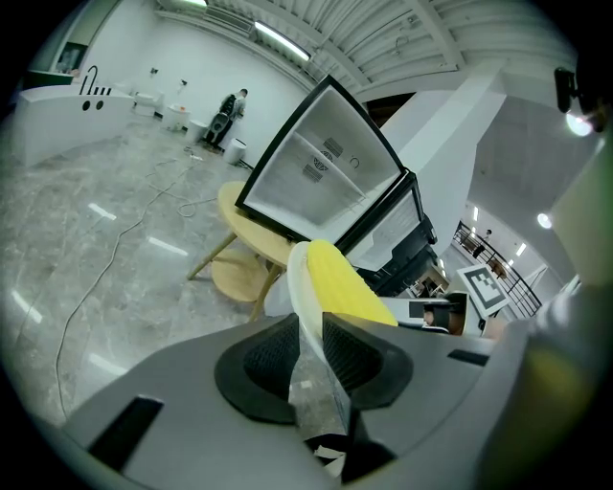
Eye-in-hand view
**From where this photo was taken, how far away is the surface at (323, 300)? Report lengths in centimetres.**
12.3cm.

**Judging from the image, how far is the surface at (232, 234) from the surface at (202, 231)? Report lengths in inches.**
30.0in.

